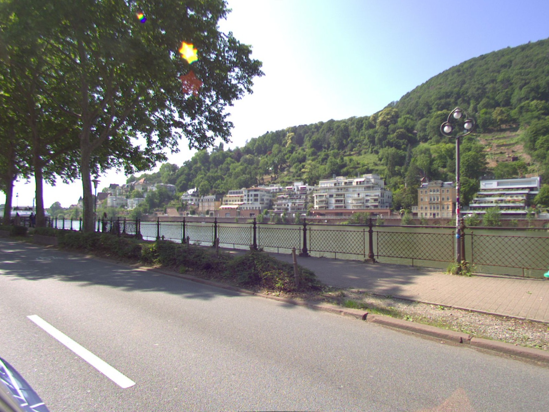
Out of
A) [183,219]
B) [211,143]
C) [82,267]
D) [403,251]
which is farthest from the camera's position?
[211,143]

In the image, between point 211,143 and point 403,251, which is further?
point 211,143

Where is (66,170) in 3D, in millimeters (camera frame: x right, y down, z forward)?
(-25371, -4255, 42167)

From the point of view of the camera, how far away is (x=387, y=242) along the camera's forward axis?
9.70 metres

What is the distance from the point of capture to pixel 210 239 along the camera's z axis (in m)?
15.4

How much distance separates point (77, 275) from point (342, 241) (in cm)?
751

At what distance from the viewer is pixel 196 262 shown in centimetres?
917

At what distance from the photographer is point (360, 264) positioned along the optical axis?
985 centimetres

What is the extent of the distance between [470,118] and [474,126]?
0.85 ft

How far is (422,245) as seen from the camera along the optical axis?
9.14m

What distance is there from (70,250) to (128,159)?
1620cm

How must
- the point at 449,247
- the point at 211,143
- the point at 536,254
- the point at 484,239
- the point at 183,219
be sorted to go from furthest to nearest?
the point at 211,143
the point at 183,219
the point at 449,247
the point at 484,239
the point at 536,254

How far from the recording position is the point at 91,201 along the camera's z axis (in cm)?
2001

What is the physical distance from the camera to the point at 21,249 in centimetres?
1614

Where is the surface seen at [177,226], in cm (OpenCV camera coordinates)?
(-487, 99, 1725)

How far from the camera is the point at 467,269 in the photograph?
8.25 m

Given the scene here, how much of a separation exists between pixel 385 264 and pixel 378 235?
0.83m

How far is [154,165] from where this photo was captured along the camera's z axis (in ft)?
96.2

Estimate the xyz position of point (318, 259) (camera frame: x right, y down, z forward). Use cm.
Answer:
(146, 171, 1129)

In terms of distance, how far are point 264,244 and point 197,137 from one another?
13.0 metres

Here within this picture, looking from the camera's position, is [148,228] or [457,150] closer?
[457,150]

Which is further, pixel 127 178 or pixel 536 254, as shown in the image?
pixel 127 178

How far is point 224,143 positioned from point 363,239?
14403 mm
